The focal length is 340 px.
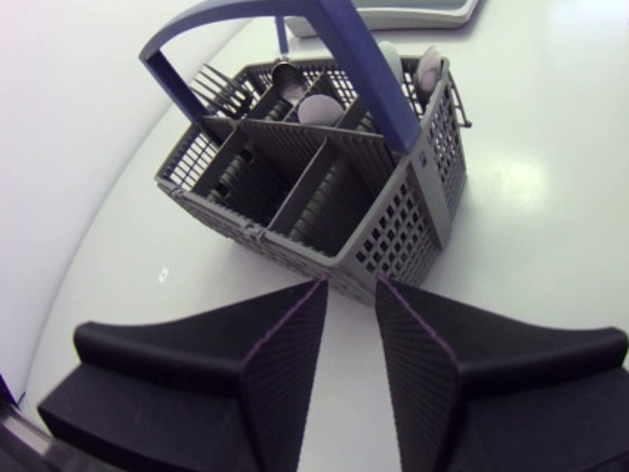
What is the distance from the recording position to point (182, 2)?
0.641 meters

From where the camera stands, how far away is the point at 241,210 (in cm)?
28.8

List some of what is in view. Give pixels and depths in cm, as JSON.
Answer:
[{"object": "basket", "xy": [424, 213], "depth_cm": 19.9}]

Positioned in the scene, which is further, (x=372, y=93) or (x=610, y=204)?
(x=610, y=204)

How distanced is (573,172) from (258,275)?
305 millimetres

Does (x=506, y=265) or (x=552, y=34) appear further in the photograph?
(x=552, y=34)

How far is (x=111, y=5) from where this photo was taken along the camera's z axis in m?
0.512

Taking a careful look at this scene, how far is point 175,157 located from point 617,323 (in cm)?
38.5

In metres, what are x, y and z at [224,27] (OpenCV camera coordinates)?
(-0.260, -0.550, 0.757)

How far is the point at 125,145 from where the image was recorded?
0.657 metres

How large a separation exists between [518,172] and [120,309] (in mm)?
511

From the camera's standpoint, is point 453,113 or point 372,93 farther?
point 453,113

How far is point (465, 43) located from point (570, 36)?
0.480ft

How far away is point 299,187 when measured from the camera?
0.652 feet

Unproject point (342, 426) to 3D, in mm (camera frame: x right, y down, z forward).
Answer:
(17, 143, 221)

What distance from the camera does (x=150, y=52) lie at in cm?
20.7

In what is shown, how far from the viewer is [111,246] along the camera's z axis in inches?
20.29

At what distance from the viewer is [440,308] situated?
0.070 m
